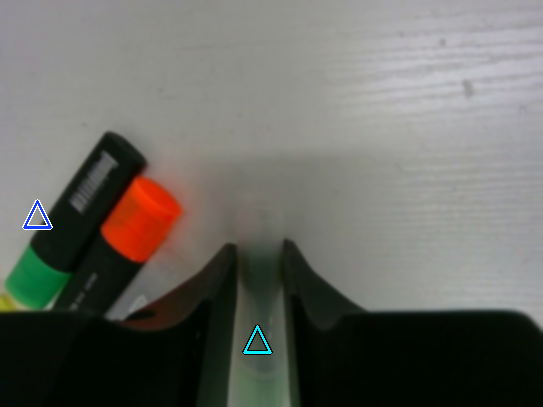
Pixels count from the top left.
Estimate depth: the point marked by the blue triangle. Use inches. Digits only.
7.1
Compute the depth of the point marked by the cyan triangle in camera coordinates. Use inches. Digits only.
6.1
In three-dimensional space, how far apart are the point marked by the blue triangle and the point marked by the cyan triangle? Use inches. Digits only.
5.3
